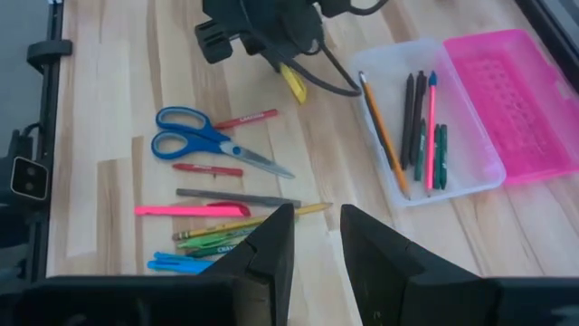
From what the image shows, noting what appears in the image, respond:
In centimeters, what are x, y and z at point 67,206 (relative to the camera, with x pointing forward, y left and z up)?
(35.1, 26.8, -5.0)

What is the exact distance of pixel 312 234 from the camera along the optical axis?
1.132ft

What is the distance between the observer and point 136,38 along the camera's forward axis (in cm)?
44.5

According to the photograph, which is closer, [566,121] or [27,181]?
[27,181]

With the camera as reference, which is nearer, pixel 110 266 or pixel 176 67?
pixel 110 266

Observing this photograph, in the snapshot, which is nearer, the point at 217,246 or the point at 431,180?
the point at 217,246

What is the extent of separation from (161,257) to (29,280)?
14.6cm

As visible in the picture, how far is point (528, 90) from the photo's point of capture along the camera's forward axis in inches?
16.33

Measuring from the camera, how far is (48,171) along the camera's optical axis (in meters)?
0.36

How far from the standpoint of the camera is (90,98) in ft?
1.33

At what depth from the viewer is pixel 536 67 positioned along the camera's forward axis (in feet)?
1.34

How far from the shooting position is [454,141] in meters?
0.38

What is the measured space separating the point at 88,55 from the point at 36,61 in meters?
0.07

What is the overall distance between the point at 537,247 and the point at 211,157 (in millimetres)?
407

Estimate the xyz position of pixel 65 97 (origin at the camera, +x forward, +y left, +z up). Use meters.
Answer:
(0.407, 0.312, 0.094)

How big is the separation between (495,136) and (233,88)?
36.1 centimetres

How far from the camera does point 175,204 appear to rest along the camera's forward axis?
0.35m
